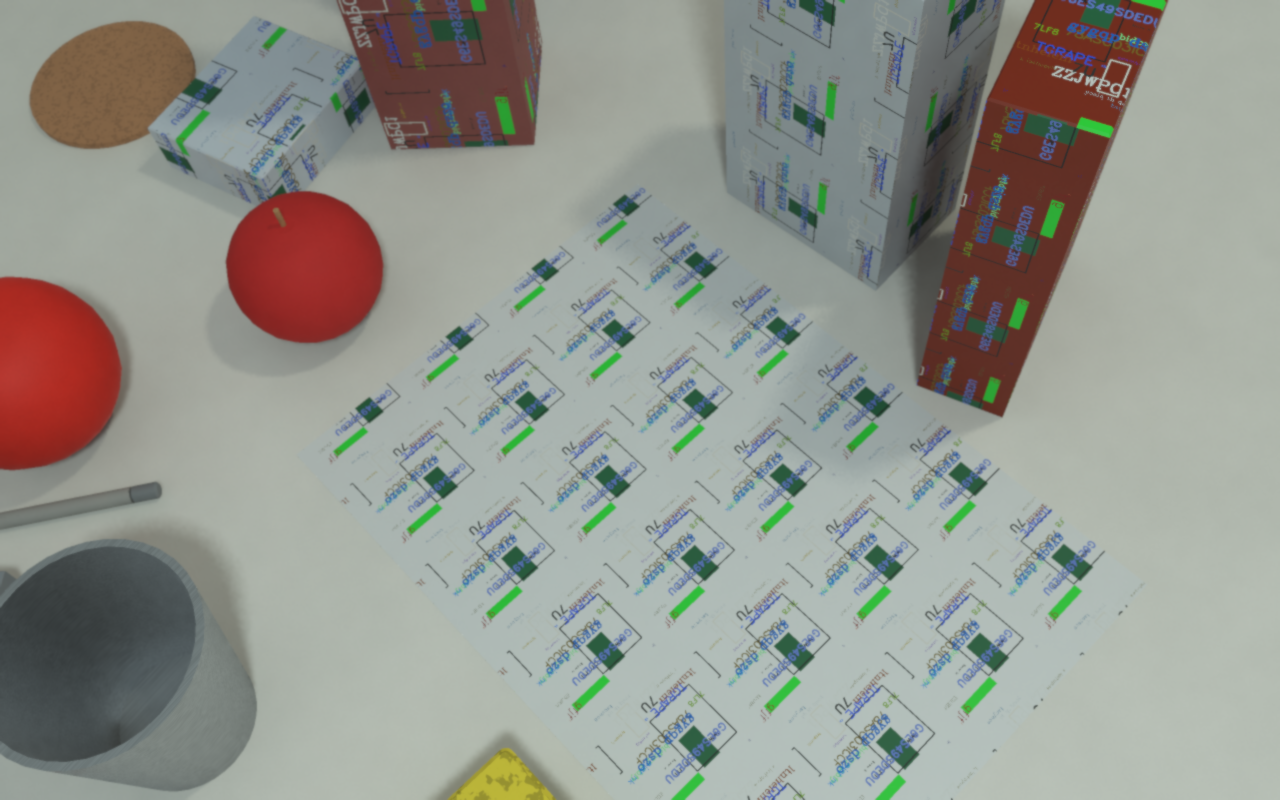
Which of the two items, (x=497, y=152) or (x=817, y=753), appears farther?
(x=497, y=152)

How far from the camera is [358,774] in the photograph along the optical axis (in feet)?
1.584

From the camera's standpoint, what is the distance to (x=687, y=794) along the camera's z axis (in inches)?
18.50

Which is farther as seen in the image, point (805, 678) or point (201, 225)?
point (201, 225)

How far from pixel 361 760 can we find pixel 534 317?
0.694ft

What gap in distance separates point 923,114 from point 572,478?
0.685 feet

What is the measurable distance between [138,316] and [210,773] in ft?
0.762

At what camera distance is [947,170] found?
1.805ft

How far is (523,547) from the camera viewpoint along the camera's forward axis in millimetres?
524

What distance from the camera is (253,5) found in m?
0.698

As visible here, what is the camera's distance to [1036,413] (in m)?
0.538

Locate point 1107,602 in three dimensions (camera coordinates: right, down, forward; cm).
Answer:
(18.6, 8.1, 49.5)

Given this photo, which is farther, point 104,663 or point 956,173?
point 956,173

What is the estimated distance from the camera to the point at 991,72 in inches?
25.00

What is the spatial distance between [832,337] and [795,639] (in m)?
0.143

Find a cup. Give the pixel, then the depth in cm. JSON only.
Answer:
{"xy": [119, 671], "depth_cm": 49.2}

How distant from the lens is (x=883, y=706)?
0.481m

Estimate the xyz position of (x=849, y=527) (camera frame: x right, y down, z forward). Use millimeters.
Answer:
(87, 53, 518)
